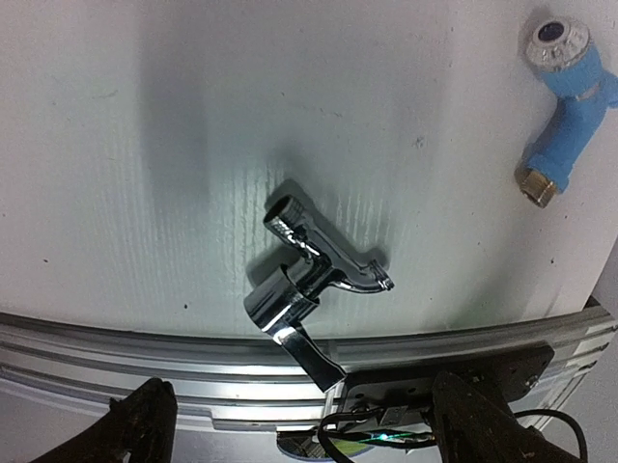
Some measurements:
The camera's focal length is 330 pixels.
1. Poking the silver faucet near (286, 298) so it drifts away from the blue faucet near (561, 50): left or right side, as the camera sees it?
Right.
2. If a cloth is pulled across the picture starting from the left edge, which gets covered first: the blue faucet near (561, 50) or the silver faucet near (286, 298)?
The silver faucet.
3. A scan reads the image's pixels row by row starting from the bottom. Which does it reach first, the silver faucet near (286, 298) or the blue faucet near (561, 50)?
The silver faucet.
